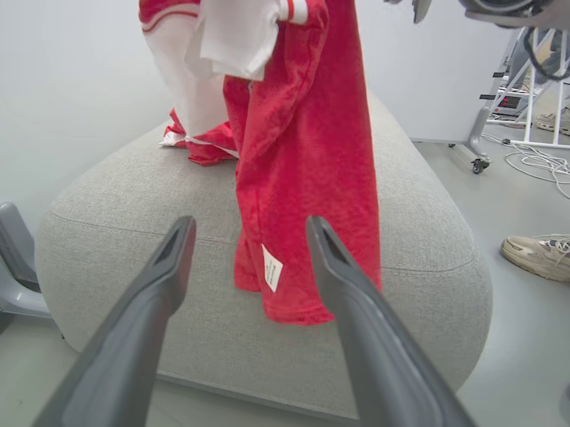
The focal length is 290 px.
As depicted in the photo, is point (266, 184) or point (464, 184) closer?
point (266, 184)

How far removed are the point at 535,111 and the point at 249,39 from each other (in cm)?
236.2

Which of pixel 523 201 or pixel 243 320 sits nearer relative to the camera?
pixel 243 320

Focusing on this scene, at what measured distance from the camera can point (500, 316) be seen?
650 millimetres

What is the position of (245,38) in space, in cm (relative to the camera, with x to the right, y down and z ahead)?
(-2.5, -11.1, 17.7)

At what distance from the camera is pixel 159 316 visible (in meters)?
0.07

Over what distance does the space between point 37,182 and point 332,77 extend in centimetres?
65.9

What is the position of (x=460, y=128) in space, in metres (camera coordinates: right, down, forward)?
(0.813, -0.395, 1.399)

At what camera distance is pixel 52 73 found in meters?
0.55

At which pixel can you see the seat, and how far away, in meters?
[117, 225], 0.307 meters

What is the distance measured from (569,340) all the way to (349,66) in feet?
2.48

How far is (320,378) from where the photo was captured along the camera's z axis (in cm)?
32.4

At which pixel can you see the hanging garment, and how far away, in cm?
(307, 178), 21.5 cm

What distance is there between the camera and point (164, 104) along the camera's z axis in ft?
3.50

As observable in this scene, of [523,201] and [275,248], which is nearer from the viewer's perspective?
[275,248]

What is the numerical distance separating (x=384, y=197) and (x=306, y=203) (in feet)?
0.50

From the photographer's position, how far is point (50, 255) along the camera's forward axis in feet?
1.06

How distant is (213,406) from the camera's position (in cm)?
46.5

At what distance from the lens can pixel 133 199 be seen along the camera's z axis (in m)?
0.33
